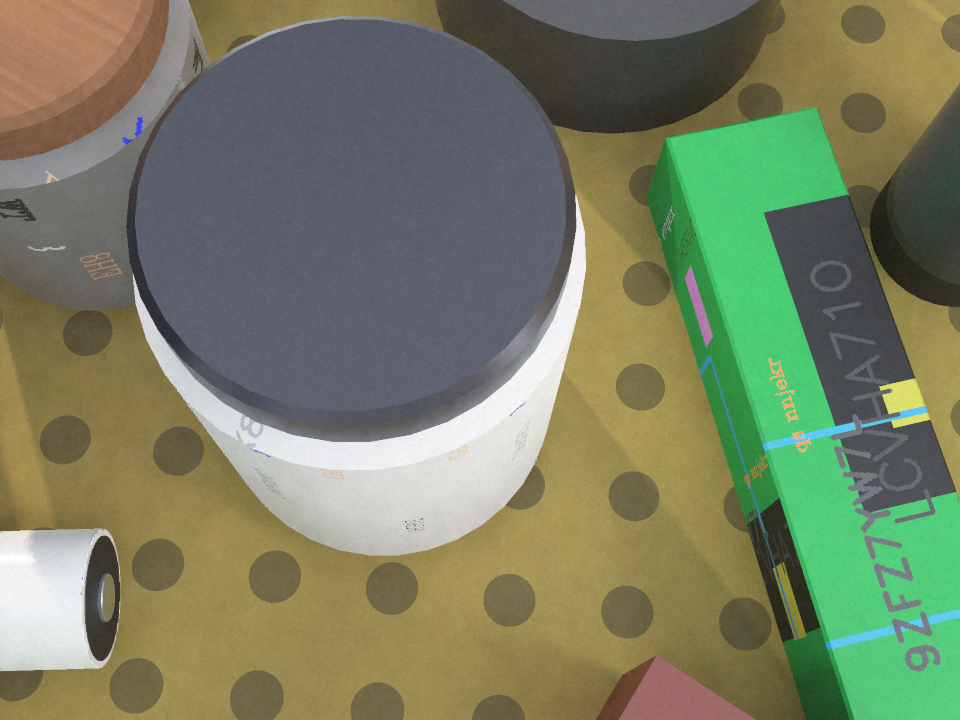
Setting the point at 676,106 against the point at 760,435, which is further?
the point at 676,106

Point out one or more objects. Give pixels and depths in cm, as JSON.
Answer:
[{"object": "jar", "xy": [361, 275], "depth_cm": 21.2}]

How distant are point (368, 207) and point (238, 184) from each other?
23mm

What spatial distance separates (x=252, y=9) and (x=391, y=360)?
19.8 cm

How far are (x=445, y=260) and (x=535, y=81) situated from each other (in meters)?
0.14

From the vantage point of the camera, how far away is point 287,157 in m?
0.22

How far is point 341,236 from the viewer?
214mm

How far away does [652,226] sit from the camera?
1.140ft

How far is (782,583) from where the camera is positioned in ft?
0.98

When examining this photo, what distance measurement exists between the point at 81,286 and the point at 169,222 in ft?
0.36

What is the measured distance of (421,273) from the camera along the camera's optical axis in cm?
21.3

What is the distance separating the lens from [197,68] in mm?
283

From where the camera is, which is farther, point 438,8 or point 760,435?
point 438,8

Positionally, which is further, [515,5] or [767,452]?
[515,5]

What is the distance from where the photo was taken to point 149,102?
10.47 inches

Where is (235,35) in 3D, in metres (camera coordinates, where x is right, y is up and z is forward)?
(-0.072, 0.096, 0.365)

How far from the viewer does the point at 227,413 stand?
0.728 feet

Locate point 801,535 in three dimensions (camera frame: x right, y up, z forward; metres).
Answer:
(0.074, -0.040, 0.284)
